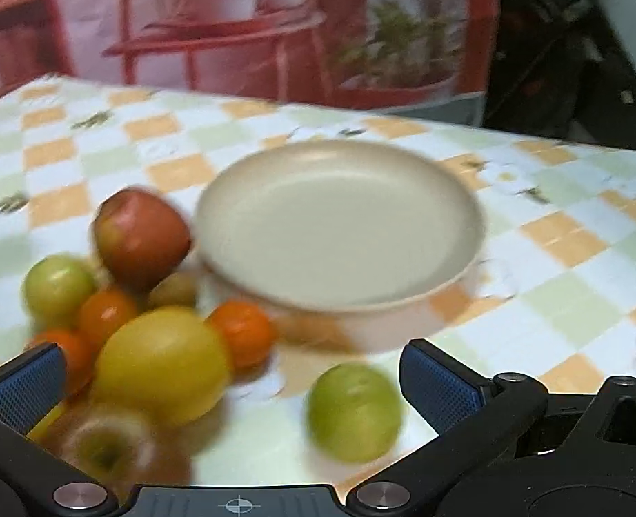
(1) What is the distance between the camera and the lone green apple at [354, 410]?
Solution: 207 millimetres
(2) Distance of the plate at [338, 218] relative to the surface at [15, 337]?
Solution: 234 millimetres
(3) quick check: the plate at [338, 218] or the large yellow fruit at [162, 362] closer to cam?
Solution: the large yellow fruit
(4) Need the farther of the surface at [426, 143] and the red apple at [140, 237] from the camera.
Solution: the surface at [426, 143]
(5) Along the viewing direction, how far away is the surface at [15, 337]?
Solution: 276 millimetres
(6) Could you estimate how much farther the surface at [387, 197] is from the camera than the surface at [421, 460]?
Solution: 319 millimetres
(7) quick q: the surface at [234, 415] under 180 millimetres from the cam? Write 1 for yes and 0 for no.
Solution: 0
